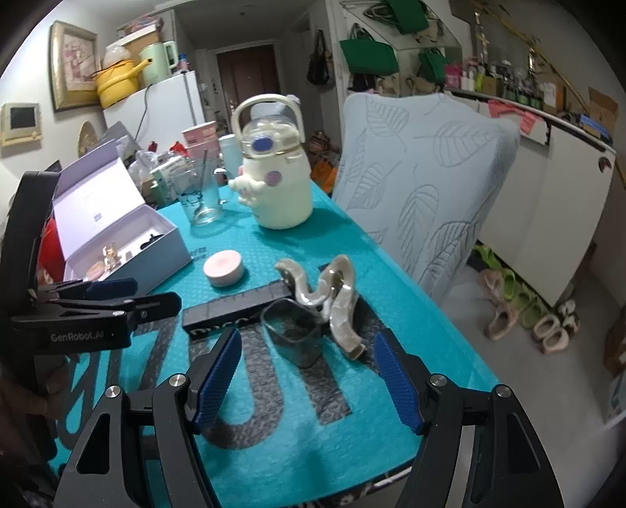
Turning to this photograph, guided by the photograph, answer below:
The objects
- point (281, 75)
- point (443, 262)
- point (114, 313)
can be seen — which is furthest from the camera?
point (281, 75)

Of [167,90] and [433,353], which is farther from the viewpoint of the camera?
[167,90]

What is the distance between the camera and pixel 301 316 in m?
0.197

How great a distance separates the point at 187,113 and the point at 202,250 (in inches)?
39.05

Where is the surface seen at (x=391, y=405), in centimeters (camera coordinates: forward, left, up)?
(15.0, -6.2, -10.3)

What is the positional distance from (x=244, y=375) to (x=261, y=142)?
0.257m

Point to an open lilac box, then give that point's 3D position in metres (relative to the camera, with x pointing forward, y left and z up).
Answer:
(156,250), at (0.282, 0.207, 0.023)

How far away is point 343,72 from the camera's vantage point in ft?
4.780

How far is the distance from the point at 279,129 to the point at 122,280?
25.5 centimetres

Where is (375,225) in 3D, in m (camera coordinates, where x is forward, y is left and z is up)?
(0.455, -0.132, 0.082)

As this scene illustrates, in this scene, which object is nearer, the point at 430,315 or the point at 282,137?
the point at 430,315

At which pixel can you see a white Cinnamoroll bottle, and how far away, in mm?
(273,184), 291 mm

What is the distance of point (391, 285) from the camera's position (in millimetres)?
246

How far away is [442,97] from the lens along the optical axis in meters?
0.318

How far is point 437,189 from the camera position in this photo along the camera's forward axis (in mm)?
315

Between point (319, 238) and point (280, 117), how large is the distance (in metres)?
0.178

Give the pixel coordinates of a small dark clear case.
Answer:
[292, 331]

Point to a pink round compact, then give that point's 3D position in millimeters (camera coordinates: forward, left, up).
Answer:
[224, 267], at (276, 100, 0)

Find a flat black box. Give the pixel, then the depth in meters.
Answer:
(238,306), 0.229 meters

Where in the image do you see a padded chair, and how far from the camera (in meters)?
(422, 167), 0.344 meters

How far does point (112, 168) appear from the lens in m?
0.419

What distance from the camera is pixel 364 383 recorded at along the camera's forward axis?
168mm

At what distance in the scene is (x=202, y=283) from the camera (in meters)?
0.289
